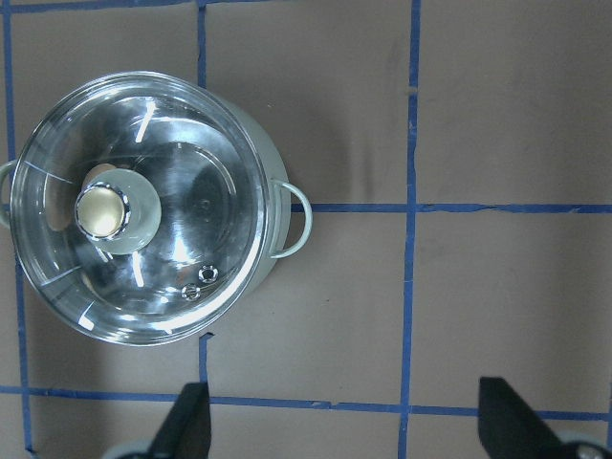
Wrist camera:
### I'm wondering whether the lid at pixel column 139, row 198 is less wide than 500 mm. Write 1 for yes and 0 for no.
1

### Say how far the pot handle at pixel column 285, row 252 is from the lid at pixel column 139, row 198. Answer in mm.
133 mm

